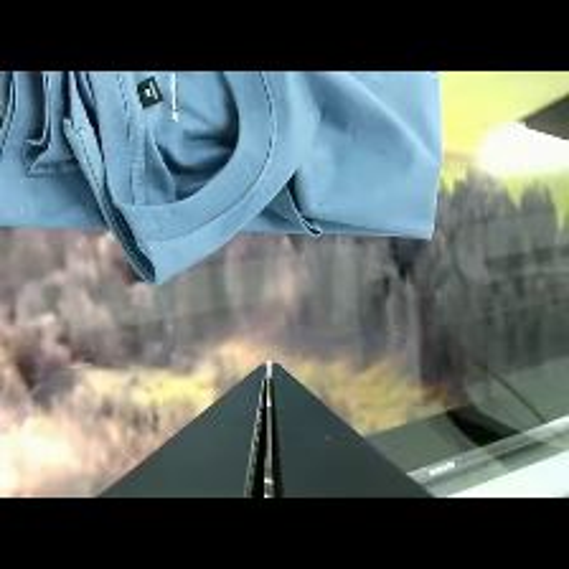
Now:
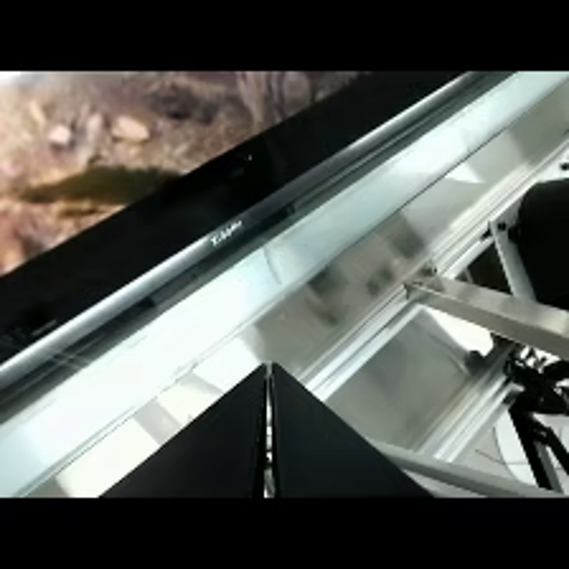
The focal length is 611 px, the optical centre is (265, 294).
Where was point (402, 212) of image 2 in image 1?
out of view
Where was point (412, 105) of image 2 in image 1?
out of view
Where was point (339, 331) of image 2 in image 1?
out of view
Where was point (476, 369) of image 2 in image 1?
out of view
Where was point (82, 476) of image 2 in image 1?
out of view
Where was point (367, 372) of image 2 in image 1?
out of view
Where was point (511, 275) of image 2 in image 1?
out of view
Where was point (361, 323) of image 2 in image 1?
out of view
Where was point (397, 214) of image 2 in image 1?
out of view
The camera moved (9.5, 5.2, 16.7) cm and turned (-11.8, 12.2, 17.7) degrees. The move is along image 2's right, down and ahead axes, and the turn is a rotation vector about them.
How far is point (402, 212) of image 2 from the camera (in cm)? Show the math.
Same point in image 1: out of view, so can't triangulate
Depth by eye ≈ 51.9 cm
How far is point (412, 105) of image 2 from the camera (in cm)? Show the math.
Same point in image 1: out of view, so can't triangulate
Depth by eye ≈ 54.7 cm
